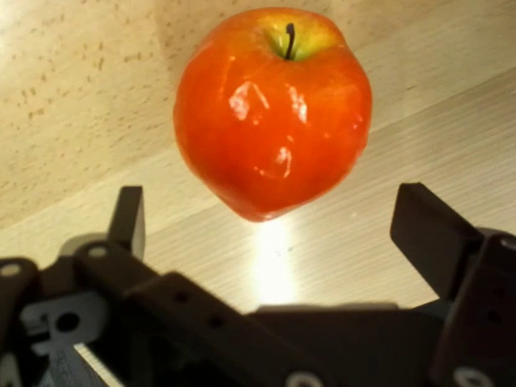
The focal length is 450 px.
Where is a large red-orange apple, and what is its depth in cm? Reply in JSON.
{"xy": [274, 107], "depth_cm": 16.1}
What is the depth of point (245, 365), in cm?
7.0
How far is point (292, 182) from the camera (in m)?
0.168
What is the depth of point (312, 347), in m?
0.084
